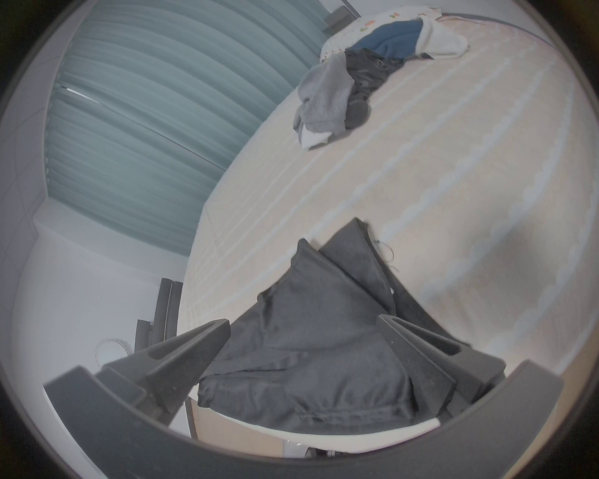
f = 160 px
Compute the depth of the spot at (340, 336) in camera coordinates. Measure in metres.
About 0.150 metres
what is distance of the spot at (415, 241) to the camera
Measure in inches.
About 5.6 inches
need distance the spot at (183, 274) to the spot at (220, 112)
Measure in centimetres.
About 219.2 centimetres
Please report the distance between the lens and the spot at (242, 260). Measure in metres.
About 0.383 metres
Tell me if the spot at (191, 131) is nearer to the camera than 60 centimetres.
No
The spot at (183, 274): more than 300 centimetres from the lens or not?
No
